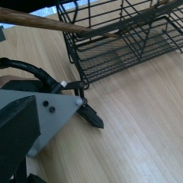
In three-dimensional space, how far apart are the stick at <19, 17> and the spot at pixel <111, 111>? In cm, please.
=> About 18.2 centimeters.
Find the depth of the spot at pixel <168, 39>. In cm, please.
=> About 31.1 centimeters.
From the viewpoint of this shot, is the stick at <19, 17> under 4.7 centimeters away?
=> no
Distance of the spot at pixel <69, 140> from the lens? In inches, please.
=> It's about 9.3 inches away.
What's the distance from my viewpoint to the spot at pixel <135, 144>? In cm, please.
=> The depth is 22.6 centimeters.
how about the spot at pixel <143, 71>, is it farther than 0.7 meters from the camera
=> no
